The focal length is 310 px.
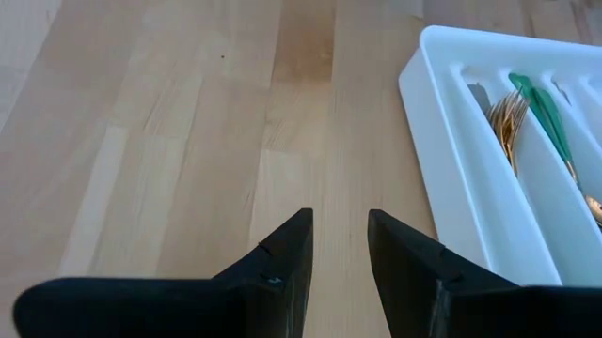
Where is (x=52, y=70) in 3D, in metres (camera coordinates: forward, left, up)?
(0.178, 0.148, 0.060)

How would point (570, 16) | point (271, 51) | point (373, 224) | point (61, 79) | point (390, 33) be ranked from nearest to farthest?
point (373, 224) → point (61, 79) → point (271, 51) → point (390, 33) → point (570, 16)

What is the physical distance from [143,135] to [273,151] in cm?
8.0

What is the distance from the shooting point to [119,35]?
19.7 centimetres

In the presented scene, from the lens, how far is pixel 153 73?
0.196 m

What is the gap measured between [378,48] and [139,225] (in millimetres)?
230

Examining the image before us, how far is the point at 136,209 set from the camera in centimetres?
17.0

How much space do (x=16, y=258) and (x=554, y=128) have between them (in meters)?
0.400

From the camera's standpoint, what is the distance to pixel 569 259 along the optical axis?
0.761ft

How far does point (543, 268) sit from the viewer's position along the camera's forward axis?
19.9 cm

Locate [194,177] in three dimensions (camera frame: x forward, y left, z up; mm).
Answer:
(184, 66, -4)

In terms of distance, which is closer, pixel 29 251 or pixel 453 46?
pixel 29 251

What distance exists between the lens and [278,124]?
8.37 inches

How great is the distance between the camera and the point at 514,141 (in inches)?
9.88

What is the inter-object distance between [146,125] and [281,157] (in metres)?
0.086

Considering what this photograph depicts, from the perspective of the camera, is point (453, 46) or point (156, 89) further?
point (453, 46)

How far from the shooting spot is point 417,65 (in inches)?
8.72

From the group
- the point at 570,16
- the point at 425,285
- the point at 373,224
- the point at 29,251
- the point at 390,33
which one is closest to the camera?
the point at 425,285

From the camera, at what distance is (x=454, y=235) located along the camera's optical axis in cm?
20.1

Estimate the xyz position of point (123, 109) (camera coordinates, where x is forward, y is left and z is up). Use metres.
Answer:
(0.183, 0.109, 0.038)

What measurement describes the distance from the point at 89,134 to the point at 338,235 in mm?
161

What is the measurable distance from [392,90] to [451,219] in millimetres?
116

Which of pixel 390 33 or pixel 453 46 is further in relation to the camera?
pixel 390 33
